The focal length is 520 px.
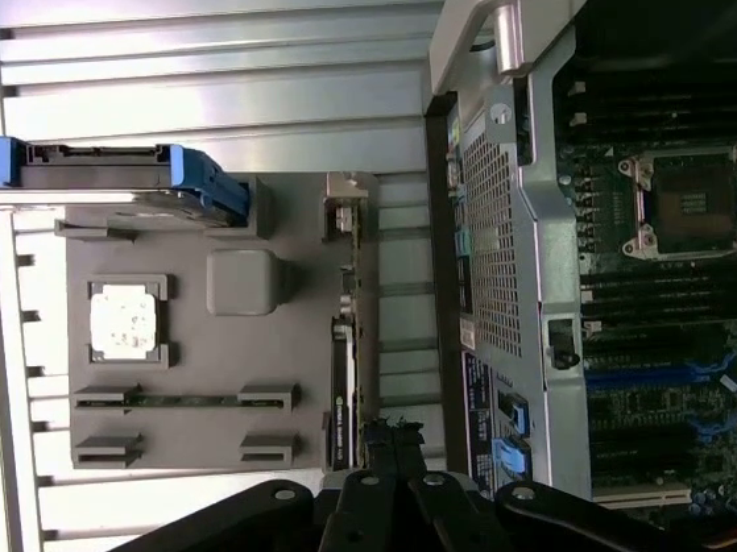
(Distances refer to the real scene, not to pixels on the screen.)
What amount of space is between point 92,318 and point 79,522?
0.513ft

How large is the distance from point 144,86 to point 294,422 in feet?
0.86

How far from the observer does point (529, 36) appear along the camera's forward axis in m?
0.21

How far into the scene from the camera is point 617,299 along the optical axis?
35.3 centimetres

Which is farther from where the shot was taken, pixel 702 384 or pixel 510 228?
pixel 702 384

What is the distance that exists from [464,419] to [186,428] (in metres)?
0.20

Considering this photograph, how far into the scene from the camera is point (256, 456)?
13.55 inches

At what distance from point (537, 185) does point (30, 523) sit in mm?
412

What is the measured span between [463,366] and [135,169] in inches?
9.45

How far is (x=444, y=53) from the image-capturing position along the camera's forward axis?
10.79 inches

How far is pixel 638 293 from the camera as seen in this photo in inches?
13.91

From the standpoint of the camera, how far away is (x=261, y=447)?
0.34 metres

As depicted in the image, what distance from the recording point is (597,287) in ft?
1.16

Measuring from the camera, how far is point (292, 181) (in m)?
0.36

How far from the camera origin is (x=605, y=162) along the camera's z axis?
0.35 m

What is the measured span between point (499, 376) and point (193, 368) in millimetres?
212

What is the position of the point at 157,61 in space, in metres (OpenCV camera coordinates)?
(-0.150, -0.152, 0.368)

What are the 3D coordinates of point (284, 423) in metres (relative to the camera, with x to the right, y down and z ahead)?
(-0.059, 0.104, 0.362)

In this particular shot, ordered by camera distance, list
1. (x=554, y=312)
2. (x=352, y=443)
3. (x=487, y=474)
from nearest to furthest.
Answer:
1. (x=554, y=312)
2. (x=352, y=443)
3. (x=487, y=474)

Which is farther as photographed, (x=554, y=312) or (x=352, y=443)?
(x=352, y=443)

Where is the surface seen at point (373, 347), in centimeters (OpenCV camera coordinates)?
(0.4, 5.1, 37.0)

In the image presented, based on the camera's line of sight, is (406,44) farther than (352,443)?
Yes

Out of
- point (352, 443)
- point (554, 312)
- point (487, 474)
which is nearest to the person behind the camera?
point (554, 312)
